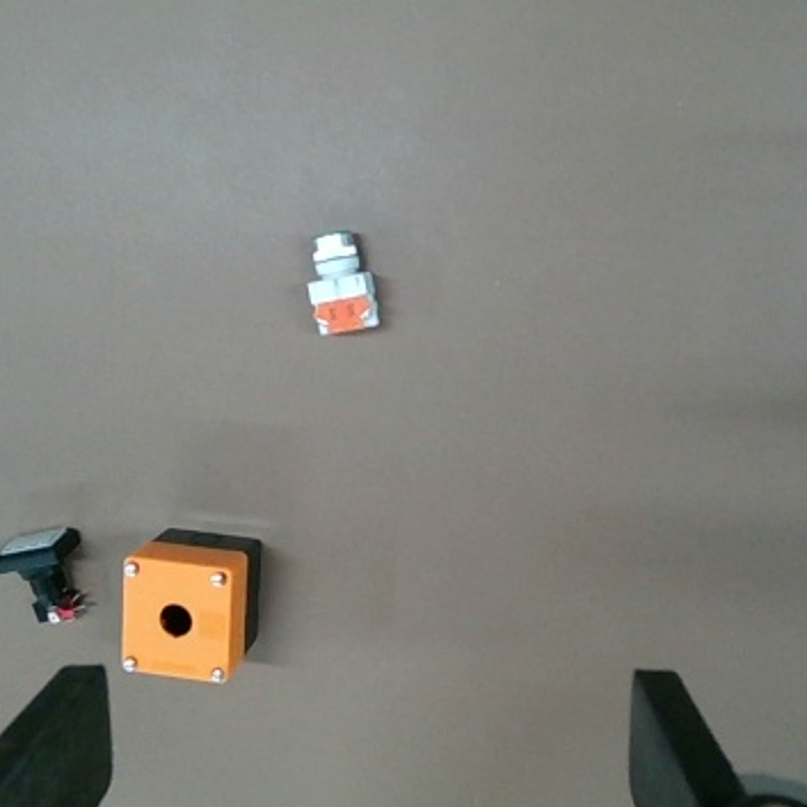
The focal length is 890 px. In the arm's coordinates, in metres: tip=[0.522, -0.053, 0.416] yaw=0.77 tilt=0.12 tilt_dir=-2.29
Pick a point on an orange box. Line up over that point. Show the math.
Orange box: at (193, 581)
Going straight down, the gripper lands at: (486, 416)
Gap right in the picture ≈ -0.182 m
Gap up in the picture ≈ -0.096 m
Picture right, in the arm's axes = (cos(yaw), sin(yaw)) = (cos(0.77), sin(0.77)) = (0.718, 0.696)
Picture up, in the arm's axes = (-sin(yaw), cos(yaw)) = (-0.696, 0.718)
Move = gap right × picture right + gap up × picture up = -0.182 × (0.718, 0.696) + (-0.096) × (-0.696, 0.718) = (-0.064, -0.196) m
Goal = tip + move = (0.522, -0.053) + (-0.064, -0.196) = (0.458, -0.249) m
Distance to move = √((-0.064)² + (-0.196)²) = 0.206 m
Lined up already (within 0.02 m)? 0.206 ≥ 0.02, so no
